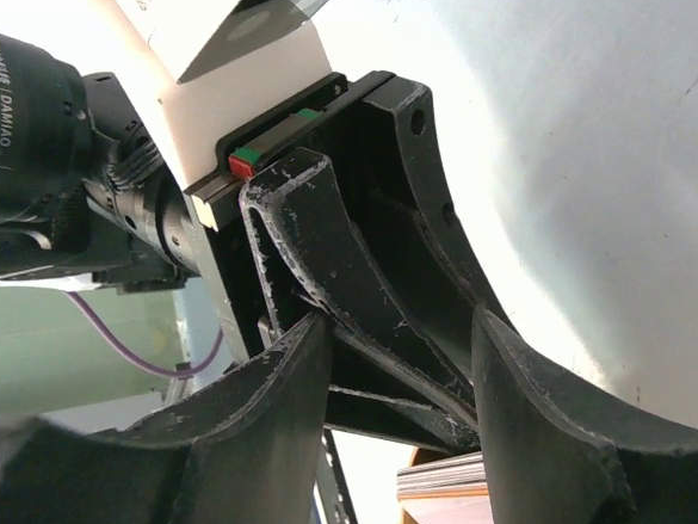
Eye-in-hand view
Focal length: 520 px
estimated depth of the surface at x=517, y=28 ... 20.4 centimetres
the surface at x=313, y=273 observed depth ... 12.4 centimetres
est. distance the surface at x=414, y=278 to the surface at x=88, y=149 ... 11.0 centimetres
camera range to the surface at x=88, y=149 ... 16.9 centimetres
